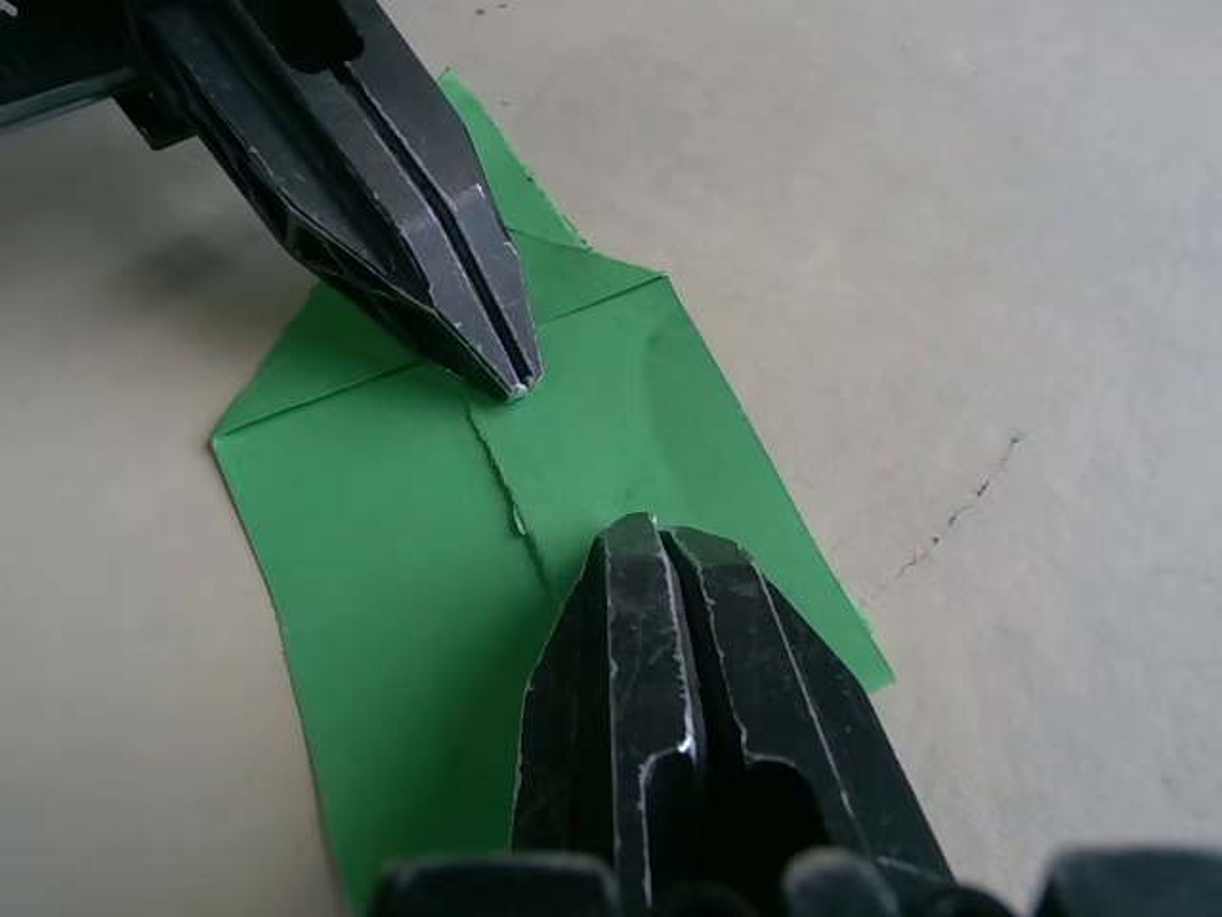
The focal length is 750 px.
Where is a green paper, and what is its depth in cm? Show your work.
Location: (422, 516)
Edge pixels: (259, 557), (710, 360)
Apparent span = sqrt((710 - 259)**2 + (557 - 360)**2) = 492 px
Actual span ~ 7.4 cm
Distance = focal length * actual span / apparent span = 750 * 7.4 / 492 = 11.3 cm
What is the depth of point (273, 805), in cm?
8.9
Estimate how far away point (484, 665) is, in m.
0.097
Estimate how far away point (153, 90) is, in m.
0.113
